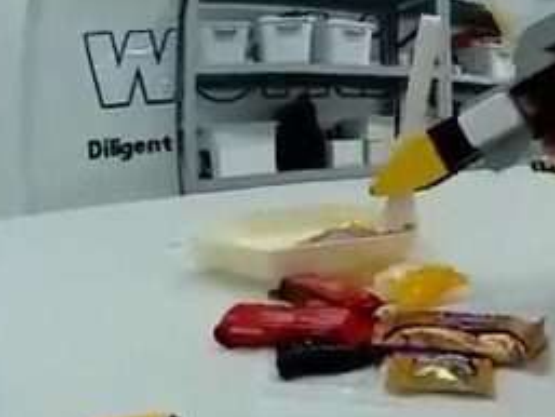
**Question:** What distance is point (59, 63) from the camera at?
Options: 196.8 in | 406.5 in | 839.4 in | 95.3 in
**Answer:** 95.3 in

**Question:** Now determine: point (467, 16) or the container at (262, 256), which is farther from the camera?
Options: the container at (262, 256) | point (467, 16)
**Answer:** point (467, 16)

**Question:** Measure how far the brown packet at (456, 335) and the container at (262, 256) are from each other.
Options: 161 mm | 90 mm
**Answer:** 161 mm

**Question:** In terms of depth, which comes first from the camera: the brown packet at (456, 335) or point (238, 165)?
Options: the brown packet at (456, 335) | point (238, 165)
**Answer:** the brown packet at (456, 335)

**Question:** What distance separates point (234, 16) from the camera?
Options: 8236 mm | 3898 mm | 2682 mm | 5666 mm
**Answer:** 2682 mm

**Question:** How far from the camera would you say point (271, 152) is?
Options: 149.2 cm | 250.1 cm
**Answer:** 250.1 cm

